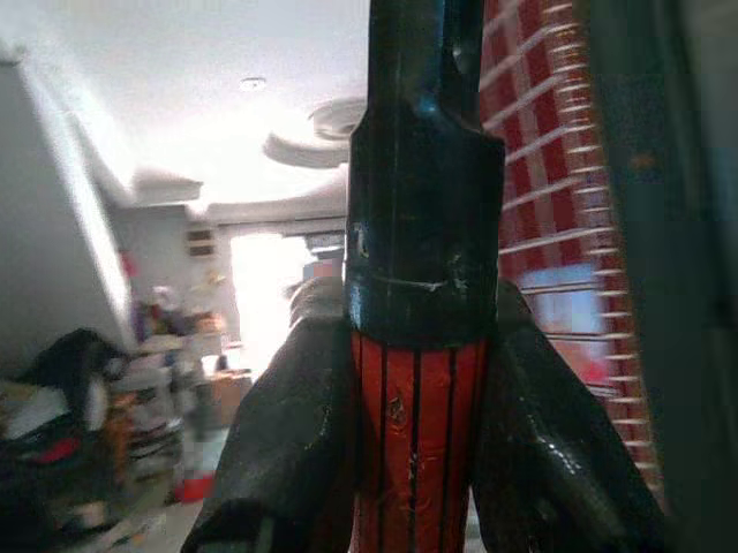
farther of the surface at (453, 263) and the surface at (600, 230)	the surface at (600, 230)
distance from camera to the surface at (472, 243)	2.5 inches
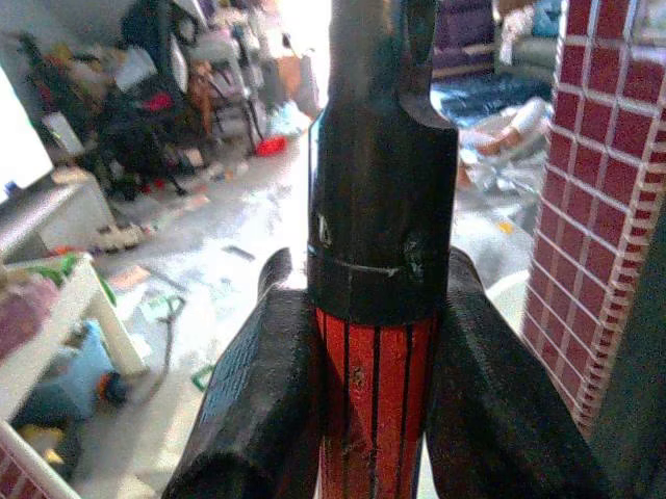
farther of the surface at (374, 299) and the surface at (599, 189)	the surface at (599, 189)
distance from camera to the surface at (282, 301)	2.8 inches
